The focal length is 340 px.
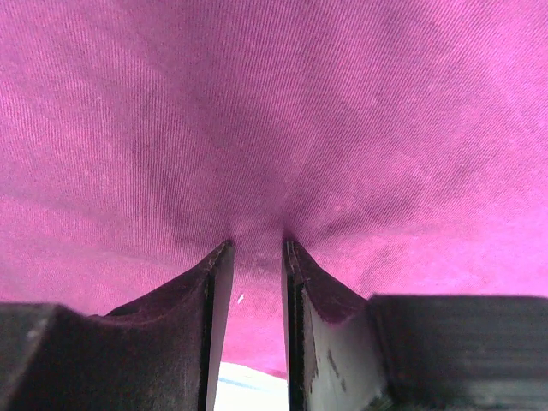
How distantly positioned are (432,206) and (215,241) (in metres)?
0.088

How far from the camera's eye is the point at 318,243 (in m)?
0.146

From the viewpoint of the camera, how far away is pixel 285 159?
0.110 metres

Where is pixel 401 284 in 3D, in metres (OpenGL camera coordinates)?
(0.064, -0.039, -0.171)

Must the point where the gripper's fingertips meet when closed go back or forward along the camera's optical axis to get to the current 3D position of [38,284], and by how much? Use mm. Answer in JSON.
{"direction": "forward", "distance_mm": 27}

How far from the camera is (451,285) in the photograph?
6.72 inches

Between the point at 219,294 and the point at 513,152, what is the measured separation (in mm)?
103

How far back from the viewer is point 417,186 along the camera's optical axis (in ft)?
0.387

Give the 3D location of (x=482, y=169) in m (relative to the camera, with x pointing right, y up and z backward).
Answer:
(0.069, 0.013, -0.111)

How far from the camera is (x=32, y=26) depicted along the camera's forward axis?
80 mm

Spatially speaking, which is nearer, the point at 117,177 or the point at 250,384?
the point at 117,177

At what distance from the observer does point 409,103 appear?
94 millimetres

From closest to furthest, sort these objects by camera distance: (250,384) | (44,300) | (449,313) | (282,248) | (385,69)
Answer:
(449,313)
(385,69)
(282,248)
(44,300)
(250,384)

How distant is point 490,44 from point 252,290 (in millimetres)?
144

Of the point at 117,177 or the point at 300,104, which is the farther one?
the point at 117,177

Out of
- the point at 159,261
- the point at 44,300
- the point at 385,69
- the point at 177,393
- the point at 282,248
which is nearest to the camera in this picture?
the point at 177,393

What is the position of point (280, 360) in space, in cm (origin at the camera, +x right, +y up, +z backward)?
(0.5, -12.0, -26.5)

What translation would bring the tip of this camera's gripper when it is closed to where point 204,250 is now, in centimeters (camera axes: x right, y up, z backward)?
(-2.4, -0.2, -0.2)

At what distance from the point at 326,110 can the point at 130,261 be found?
11.7cm

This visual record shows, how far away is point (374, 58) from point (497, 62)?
31 millimetres

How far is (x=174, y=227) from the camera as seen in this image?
139mm

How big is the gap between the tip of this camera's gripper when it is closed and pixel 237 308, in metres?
0.063

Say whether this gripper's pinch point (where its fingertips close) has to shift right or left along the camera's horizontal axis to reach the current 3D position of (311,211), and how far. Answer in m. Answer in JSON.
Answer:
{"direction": "right", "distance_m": 0.022}

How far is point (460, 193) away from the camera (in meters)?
0.120

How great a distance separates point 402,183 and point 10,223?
0.513 feet

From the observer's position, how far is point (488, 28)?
7.9 cm

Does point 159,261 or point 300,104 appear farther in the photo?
point 159,261
